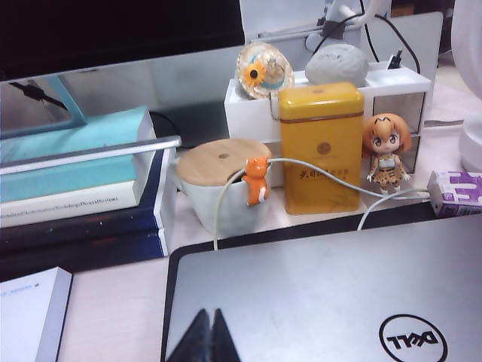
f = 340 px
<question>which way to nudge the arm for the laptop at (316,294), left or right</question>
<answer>right</answer>
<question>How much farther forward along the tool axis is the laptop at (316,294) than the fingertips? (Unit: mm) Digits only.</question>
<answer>110</answer>
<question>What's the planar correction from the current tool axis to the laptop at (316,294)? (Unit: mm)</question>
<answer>59 to the right, 122 down</answer>
